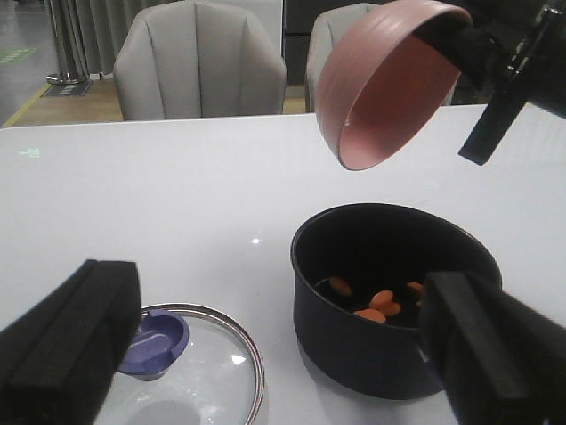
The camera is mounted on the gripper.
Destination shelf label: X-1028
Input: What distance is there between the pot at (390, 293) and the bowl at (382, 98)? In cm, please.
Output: about 19.3 cm
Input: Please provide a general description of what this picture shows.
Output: A black gripper holds a pink container above a round black vessel with several small orange-brown items inside, while a small purple cup-like object rests on a clear round item nearby.
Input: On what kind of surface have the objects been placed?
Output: The objects are on a white tabletop.
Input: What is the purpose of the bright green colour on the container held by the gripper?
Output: The held container is pink, not green.
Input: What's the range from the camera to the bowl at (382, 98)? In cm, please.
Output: about 36.3 cm
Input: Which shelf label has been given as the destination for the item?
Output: The destination shelf label is X-1028.
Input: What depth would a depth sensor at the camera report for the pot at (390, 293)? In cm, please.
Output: about 43.9 cm
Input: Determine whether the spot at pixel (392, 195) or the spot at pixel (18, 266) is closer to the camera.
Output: the spot at pixel (18, 266)
